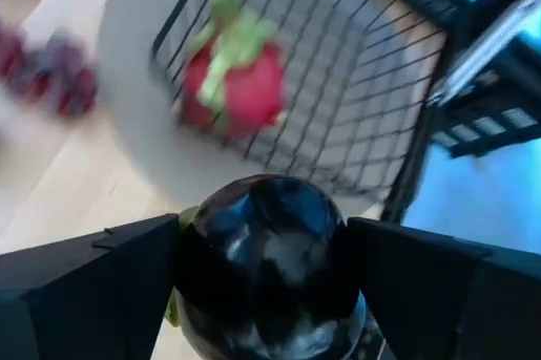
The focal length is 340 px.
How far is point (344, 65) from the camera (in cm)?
42.5
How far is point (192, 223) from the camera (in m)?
0.112
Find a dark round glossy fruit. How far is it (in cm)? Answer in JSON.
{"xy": [270, 301], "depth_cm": 9.4}
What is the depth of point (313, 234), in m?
0.098
